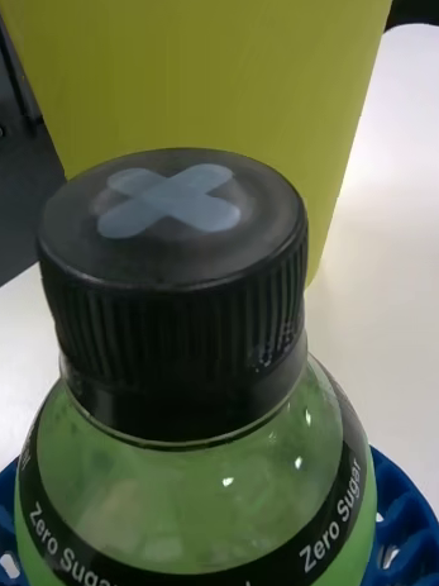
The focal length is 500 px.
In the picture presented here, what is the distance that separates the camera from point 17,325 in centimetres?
31.9

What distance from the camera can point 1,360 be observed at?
30.1 centimetres

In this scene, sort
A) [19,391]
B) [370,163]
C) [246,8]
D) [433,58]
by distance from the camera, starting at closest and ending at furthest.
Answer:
[246,8], [19,391], [370,163], [433,58]

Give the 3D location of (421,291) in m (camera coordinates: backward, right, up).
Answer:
(-0.329, 0.132, 0.001)

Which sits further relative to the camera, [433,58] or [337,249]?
[433,58]

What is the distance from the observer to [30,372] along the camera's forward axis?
0.294 metres

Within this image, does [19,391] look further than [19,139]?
No

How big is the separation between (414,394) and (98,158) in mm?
207

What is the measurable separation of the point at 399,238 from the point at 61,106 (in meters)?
0.255

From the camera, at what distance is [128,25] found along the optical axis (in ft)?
0.559

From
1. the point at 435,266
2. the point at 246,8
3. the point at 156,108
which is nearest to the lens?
the point at 246,8

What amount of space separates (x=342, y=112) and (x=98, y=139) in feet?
0.371

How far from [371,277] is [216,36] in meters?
0.212

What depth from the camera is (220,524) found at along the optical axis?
0.079 metres

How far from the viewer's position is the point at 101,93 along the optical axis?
0.645 ft

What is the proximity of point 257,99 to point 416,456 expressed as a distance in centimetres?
18.7

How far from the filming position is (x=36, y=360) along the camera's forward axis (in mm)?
300

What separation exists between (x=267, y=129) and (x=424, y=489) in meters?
0.182

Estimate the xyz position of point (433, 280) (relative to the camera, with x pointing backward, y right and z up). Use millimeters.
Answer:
(-336, 143, 9)

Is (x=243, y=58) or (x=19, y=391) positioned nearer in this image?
(x=243, y=58)

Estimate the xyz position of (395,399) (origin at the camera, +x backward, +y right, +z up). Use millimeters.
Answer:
(-274, 96, -58)

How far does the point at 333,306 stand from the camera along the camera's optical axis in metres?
0.322

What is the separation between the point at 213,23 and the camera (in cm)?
16.9
